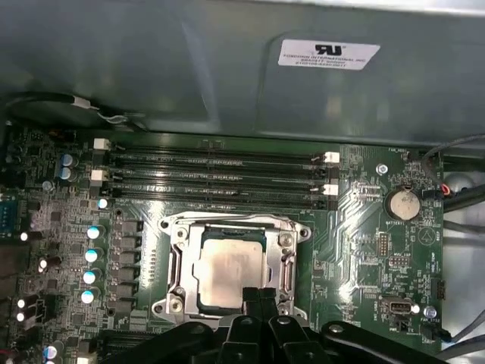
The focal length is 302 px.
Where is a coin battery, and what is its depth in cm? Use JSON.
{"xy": [402, 202], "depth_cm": 19.9}
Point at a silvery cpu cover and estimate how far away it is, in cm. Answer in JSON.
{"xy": [286, 257], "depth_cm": 19.6}
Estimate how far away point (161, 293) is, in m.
0.198
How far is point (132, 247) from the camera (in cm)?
19.5
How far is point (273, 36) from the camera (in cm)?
8.9
